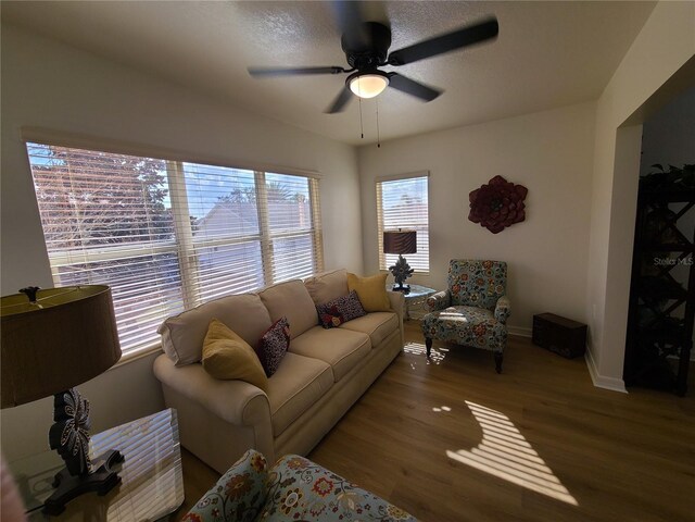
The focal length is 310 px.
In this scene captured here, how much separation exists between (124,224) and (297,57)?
156 centimetres

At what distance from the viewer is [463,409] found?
7.75 ft

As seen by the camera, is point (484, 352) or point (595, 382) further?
point (484, 352)

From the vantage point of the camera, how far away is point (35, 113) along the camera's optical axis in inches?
65.5

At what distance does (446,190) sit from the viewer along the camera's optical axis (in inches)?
150

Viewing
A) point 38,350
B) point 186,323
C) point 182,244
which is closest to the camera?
point 38,350

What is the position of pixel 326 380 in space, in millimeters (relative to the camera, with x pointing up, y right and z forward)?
(-798, -142, 2082)

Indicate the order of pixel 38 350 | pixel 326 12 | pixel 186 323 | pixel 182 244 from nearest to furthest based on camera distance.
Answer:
1. pixel 38 350
2. pixel 326 12
3. pixel 186 323
4. pixel 182 244

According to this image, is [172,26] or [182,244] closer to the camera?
[172,26]

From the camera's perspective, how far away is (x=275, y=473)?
4.44 ft

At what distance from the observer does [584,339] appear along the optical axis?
9.84 feet

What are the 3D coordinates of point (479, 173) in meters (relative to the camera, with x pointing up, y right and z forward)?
(1.01, 1.52, 3.58)

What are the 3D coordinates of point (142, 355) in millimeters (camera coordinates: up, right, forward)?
(-637, -1387, 2104)

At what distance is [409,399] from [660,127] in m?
3.20

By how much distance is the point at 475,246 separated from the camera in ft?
12.2

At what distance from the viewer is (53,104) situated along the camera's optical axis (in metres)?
1.72

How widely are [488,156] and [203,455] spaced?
3784 millimetres

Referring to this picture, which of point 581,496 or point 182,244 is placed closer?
point 581,496

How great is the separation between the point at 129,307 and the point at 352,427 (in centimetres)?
174

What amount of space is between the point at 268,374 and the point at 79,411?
96 cm

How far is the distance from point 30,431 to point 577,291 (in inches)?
174

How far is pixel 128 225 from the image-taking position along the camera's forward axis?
2.06 metres

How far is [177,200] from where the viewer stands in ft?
7.68
